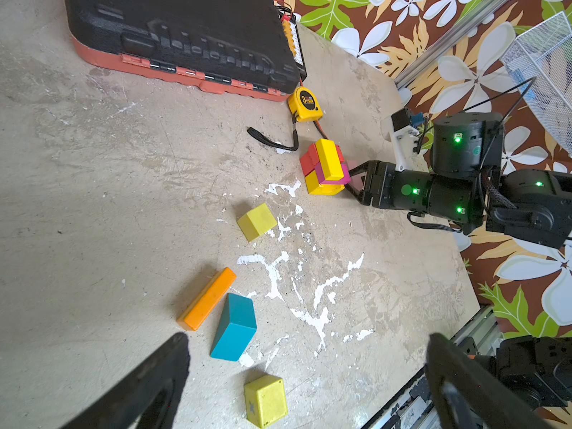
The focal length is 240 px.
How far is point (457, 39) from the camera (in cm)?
73.1
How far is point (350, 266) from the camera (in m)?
0.393
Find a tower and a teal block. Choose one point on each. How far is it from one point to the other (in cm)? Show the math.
Tower: pixel (324, 167), depth ≈ 35.2 cm
Teal block: pixel (234, 326), depth ≈ 23.0 cm
Difference in the image plane ≈ 18.9 cm
Depth difference = 35.2 - 23.0 = 12.2 cm
Total distance = √(difference in the image plane² + depth difference²) = √(18.9² + 12.2²) = 22.5 cm
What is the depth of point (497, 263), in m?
0.679
